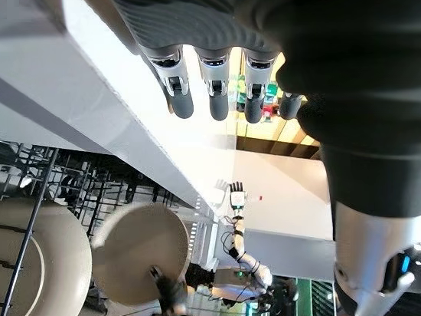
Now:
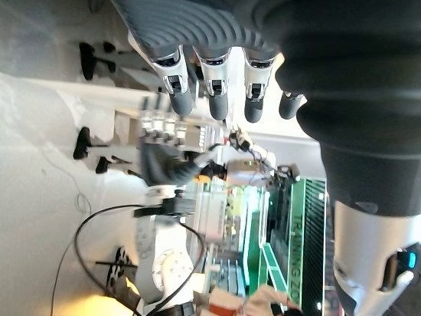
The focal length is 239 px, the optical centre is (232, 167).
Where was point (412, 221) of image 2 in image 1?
on the gripper
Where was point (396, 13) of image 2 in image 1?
on the gripper
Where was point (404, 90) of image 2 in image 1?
on the gripper
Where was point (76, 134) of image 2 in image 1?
hidden
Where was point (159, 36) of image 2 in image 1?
on the gripper
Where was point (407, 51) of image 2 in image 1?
on the gripper
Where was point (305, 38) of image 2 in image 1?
on the gripper
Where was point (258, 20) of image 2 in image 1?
on the gripper
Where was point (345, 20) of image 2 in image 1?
on the gripper
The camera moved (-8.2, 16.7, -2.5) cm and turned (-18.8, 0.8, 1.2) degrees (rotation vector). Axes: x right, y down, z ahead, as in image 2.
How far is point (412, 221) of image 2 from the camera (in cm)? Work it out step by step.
Same point in image 1: it moves with the camera, so can't triangulate
Depth ~ 9.8 cm
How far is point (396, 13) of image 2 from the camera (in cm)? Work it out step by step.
Same point in image 1: it moves with the camera, so can't triangulate
Depth ~ 5.3 cm
